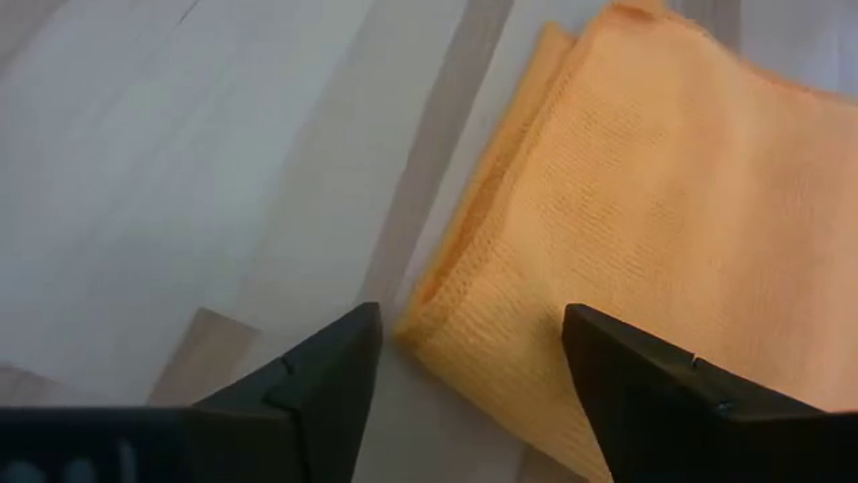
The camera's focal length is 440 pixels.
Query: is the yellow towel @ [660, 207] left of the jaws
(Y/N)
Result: N.
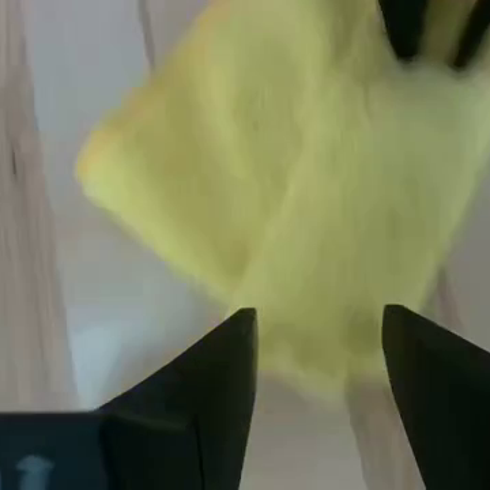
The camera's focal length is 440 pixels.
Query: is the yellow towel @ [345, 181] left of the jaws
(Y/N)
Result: N.
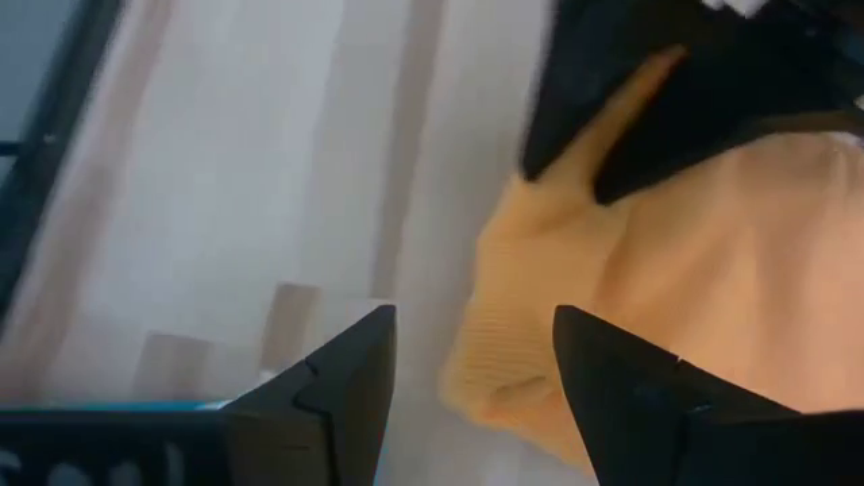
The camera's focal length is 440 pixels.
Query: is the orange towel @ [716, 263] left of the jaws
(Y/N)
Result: N.
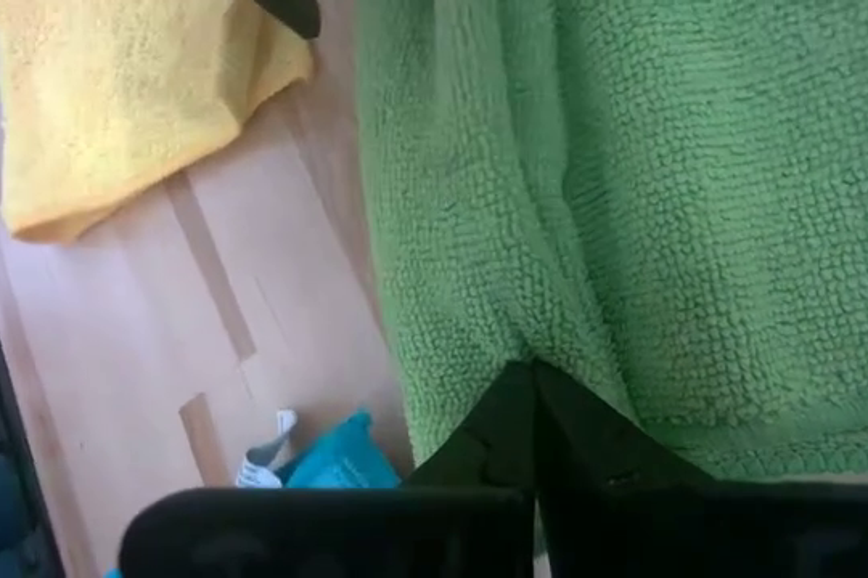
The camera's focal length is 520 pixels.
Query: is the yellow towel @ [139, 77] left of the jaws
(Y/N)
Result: Y.
